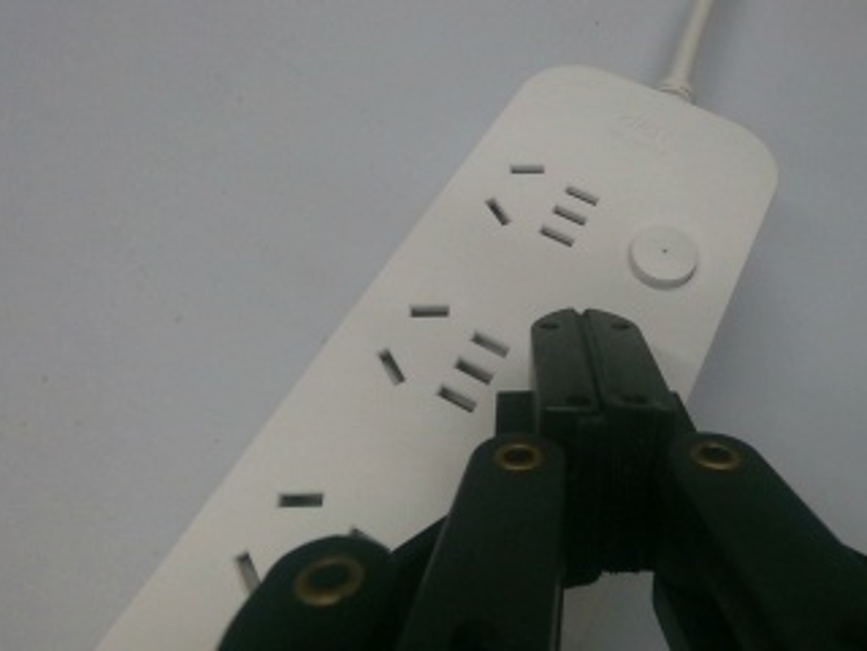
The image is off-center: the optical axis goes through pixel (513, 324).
> quick one: x, y, z of the power strip from the camera in cm? axes x right, y up, z backward.
1.9, 2.6, -13.3
> Give the 3D coordinates of the round button relative to the camera origin, in cm, with the axis convention x right, y up, z backward.
3.3, 1.6, -12.8
